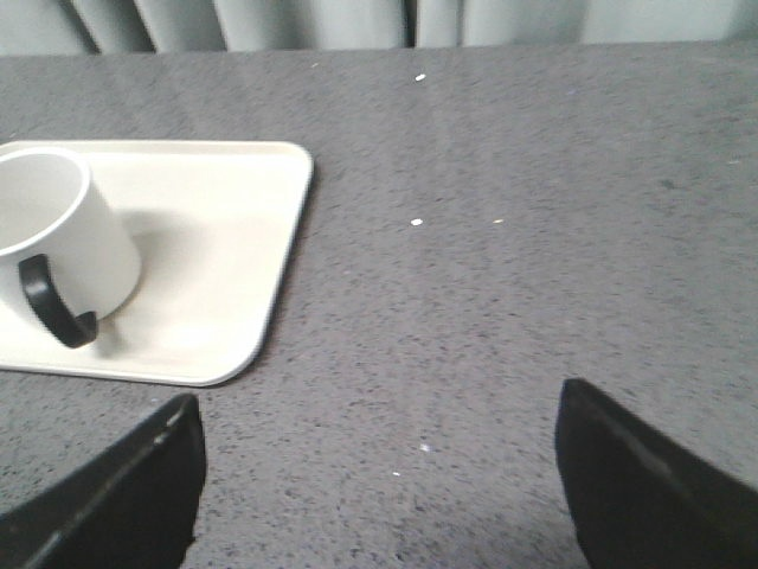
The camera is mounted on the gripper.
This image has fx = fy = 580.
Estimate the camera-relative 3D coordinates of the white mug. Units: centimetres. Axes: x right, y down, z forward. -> (-17.7, -0.8, 34.0)
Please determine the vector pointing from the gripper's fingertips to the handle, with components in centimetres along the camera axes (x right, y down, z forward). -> (-17.3, 0.2, 21.6)
